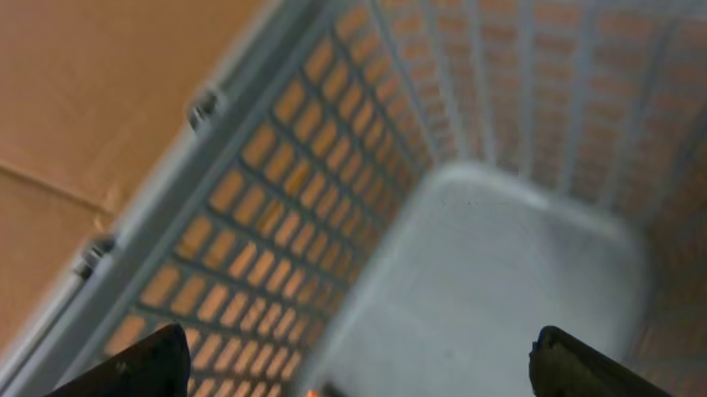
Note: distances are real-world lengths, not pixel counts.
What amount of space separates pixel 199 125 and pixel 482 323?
11.44 inches

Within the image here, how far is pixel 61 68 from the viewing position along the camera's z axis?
12.68 inches

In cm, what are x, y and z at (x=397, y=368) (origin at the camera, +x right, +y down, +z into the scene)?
(4.2, 16.1, 38.5)

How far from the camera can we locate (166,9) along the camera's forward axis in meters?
0.352

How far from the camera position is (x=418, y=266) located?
16.32 inches

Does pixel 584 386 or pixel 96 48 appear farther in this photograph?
pixel 96 48

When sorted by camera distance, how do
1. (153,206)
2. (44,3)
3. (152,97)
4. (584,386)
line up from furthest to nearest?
(152,97) → (44,3) → (153,206) → (584,386)

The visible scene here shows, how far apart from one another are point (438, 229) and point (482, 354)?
12.6cm

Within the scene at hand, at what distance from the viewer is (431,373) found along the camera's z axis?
371 mm

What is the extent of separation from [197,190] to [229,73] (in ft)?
0.227

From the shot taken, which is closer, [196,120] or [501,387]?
[196,120]

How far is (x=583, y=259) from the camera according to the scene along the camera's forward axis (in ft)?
1.174

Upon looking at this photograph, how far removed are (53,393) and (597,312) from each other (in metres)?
0.377

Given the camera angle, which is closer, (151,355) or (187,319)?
(151,355)

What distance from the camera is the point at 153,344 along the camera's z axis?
82 millimetres

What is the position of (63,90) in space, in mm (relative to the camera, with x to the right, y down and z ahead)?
(-232, -87, 330)

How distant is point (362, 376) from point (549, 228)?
22.7 centimetres

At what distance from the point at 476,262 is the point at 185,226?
268 millimetres

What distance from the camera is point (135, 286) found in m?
0.236

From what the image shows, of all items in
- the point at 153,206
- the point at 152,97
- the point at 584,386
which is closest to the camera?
the point at 584,386

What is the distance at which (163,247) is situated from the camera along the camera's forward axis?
0.239 m

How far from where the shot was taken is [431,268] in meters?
0.408

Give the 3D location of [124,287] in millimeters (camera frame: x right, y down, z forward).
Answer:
(-129, 50, 231)
